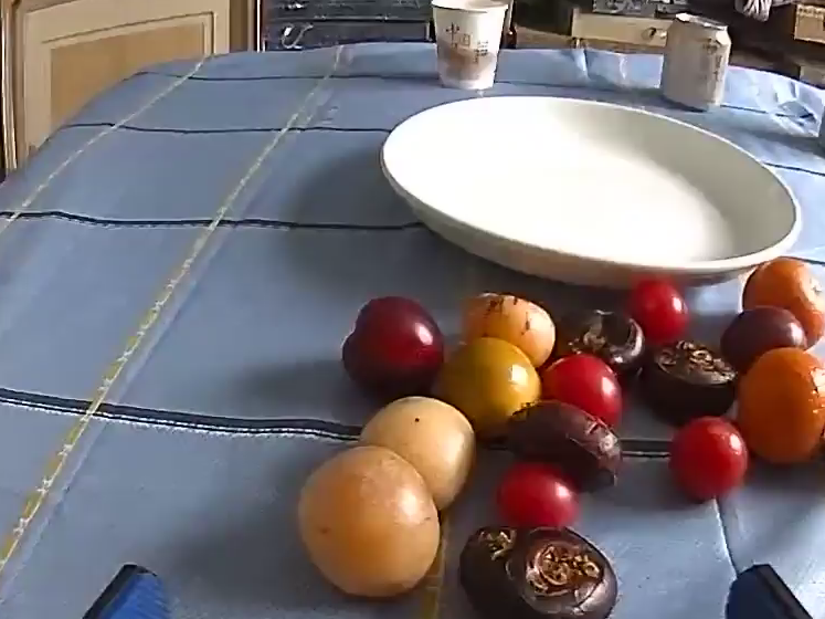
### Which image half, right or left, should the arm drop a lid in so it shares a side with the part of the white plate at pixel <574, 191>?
Right

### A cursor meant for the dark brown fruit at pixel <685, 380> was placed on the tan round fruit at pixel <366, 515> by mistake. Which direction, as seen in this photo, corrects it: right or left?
Right

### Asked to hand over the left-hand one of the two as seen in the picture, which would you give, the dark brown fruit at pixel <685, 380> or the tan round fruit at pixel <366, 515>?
The tan round fruit

